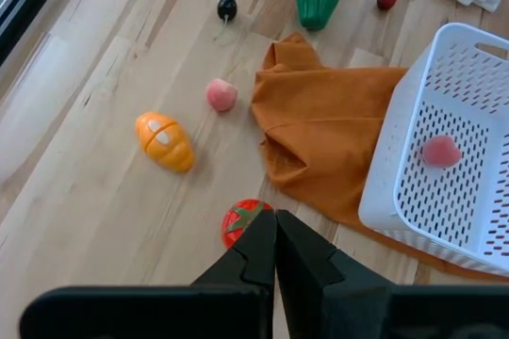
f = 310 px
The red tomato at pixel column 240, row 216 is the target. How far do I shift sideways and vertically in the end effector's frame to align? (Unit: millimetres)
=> It's 20 millimetres left and 70 millimetres down.
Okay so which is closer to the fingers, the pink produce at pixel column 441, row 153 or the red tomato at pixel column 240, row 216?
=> The red tomato.
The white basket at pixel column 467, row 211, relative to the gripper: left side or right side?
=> Right, I think.
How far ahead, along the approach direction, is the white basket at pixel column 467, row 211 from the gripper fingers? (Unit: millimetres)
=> Approx. 184 millimetres.
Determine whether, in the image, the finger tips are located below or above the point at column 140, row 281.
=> The finger tips appear above the point at column 140, row 281 in the image.
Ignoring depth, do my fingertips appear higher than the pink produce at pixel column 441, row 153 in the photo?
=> No.
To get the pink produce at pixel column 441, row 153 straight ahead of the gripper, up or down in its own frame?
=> You'd move down.
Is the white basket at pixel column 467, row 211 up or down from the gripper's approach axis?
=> Shift down.
